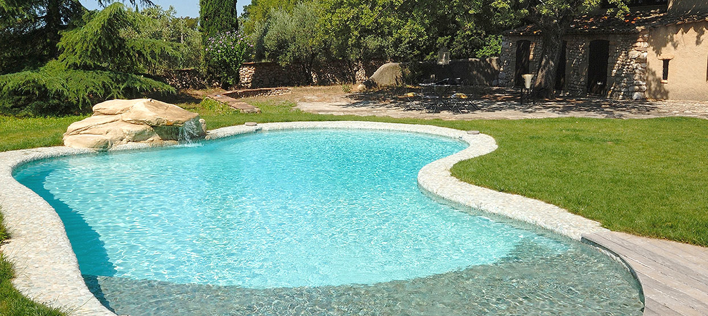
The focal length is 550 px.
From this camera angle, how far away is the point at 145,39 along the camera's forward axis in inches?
760

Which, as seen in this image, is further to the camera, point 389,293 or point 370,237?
point 370,237

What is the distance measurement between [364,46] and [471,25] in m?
12.2

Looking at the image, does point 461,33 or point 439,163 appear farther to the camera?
point 461,33

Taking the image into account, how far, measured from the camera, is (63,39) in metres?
17.8

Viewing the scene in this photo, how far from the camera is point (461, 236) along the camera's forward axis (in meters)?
7.38

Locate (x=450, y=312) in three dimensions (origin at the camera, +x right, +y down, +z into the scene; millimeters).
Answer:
(911, 1455, 5165)

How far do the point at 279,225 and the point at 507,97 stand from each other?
728 inches

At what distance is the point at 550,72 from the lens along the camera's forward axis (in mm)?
22836

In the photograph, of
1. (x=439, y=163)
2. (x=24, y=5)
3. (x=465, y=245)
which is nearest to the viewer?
(x=465, y=245)

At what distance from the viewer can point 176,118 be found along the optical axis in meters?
13.5

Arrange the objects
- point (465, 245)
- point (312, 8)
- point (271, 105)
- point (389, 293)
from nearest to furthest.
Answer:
point (389, 293)
point (465, 245)
point (271, 105)
point (312, 8)

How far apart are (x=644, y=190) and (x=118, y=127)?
11.1 metres

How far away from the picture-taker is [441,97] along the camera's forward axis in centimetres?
2103

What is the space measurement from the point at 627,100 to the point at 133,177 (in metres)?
19.8

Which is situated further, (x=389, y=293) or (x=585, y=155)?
(x=585, y=155)

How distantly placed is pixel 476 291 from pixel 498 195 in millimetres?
2959

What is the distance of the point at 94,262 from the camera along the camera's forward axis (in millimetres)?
6484

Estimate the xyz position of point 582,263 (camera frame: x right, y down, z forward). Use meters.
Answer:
(2.59, 1.20, 6.23)

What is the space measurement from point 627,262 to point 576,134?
8.56m

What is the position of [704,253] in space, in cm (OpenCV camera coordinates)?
(374, 101, 584)

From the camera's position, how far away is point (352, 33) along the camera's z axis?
20164 millimetres

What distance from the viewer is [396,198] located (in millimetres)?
9194
